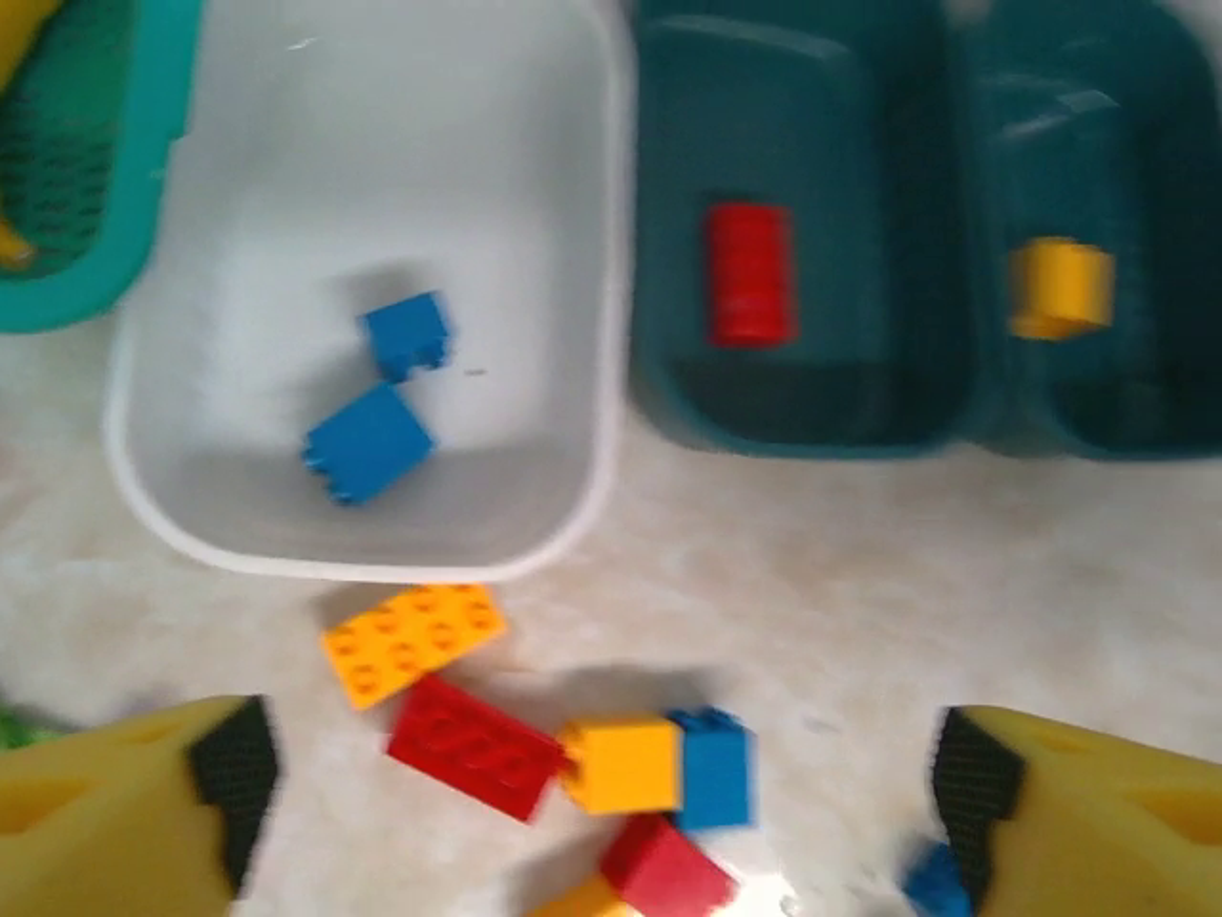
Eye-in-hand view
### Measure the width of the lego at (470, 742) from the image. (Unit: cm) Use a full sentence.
The physical width of the lego at (470, 742) comes out to 3.3 cm.

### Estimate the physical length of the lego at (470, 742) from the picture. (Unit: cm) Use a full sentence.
The object referred to as the lego at (470, 742) is roughly 6.3 cm long.

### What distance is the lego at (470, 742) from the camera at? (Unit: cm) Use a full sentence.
In camera coordinates, the lego at (470, 742) has a depth of 28.7 cm.

